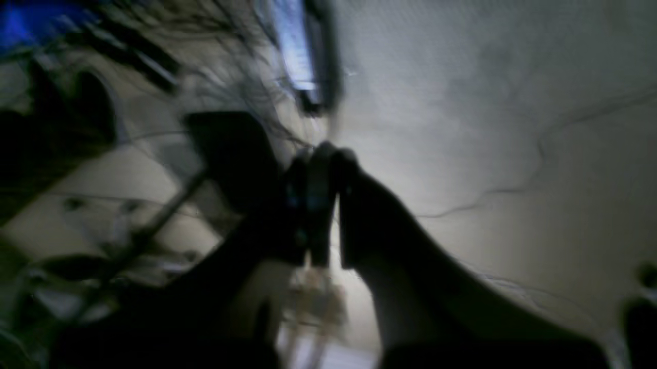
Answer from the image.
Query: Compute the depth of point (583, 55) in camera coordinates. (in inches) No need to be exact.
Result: Roughly 6 inches.
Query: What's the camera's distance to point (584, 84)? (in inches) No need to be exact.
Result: Roughly 7 inches.
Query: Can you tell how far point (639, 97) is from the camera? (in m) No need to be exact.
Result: Roughly 0.17 metres.
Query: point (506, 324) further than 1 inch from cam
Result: Yes.
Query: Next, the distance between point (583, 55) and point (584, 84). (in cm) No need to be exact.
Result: Roughly 2 centimetres.
